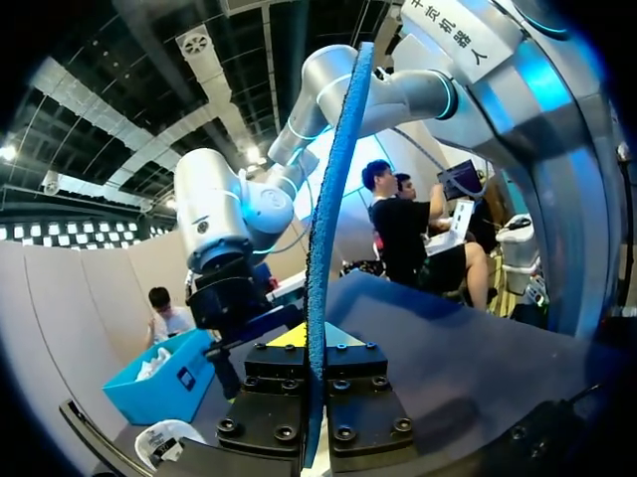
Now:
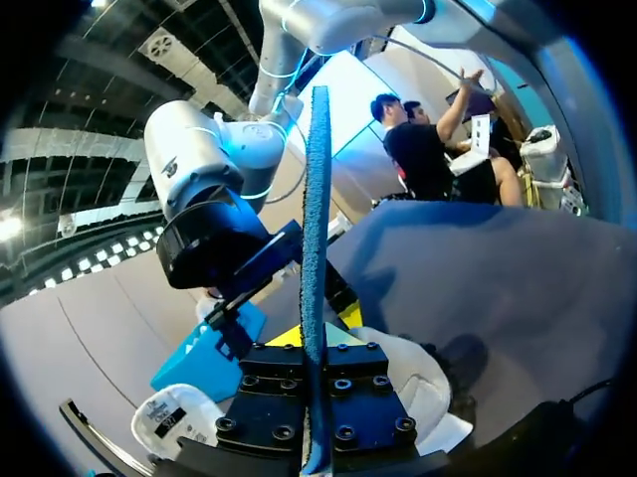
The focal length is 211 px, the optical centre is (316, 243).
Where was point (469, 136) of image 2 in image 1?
[450, 215]
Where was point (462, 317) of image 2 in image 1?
[409, 395]
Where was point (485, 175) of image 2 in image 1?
[456, 259]
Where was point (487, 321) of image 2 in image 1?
[428, 401]
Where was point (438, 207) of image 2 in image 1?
[406, 291]
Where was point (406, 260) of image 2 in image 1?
[368, 337]
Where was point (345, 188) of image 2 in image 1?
hidden
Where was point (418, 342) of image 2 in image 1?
hidden
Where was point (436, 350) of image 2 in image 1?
hidden
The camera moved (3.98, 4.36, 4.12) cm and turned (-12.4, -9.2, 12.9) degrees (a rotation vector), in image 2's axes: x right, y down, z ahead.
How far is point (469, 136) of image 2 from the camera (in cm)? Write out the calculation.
In image 1: (450, 215)
Lens distortion: too large to triangulate
Depth by eye ≈ 165.8 cm
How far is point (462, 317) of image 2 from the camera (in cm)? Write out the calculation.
In image 1: (409, 395)
Lens distortion: too large to triangulate
Depth by eye ≈ 18.1 cm
